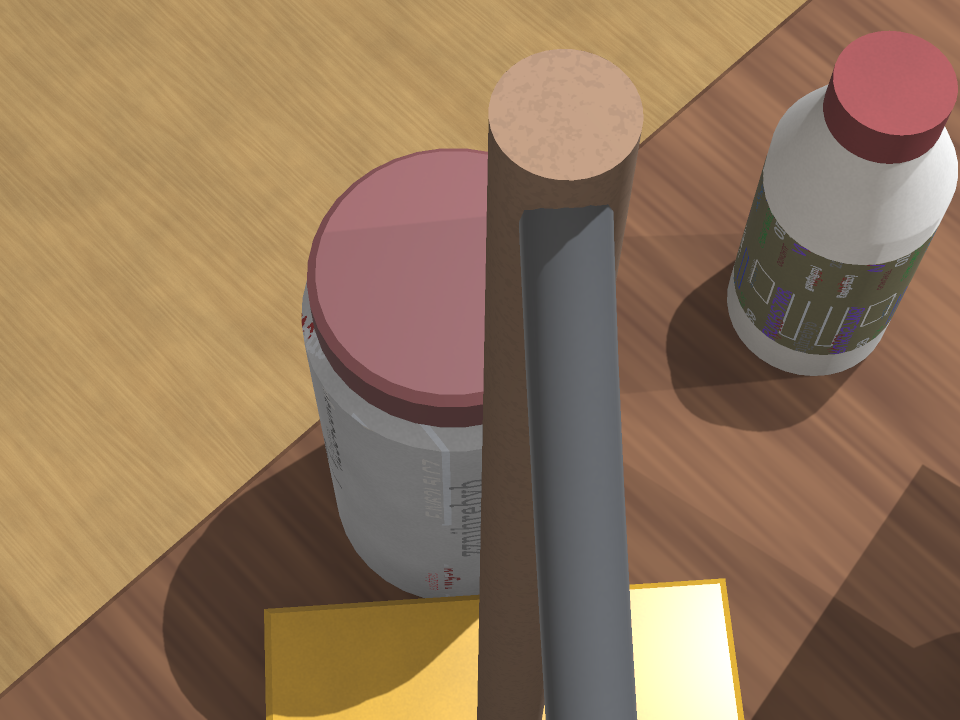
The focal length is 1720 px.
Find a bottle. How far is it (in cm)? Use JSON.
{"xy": [846, 206], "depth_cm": 43.1}
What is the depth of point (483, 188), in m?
0.377
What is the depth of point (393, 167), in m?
0.379
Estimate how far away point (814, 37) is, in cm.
56.1
